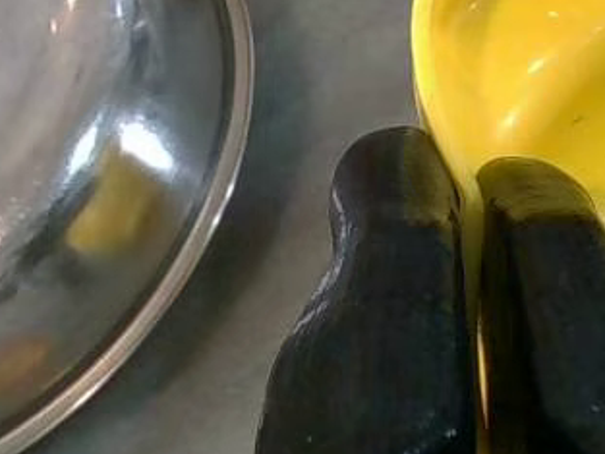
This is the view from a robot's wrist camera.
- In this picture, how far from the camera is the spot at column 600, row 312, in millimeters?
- 62 mm
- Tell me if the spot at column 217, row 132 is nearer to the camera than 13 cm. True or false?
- false
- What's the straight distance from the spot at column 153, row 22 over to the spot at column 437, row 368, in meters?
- 0.138 m
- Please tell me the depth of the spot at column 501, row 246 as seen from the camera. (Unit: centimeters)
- 7.5 cm
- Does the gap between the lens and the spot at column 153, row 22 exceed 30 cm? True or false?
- false
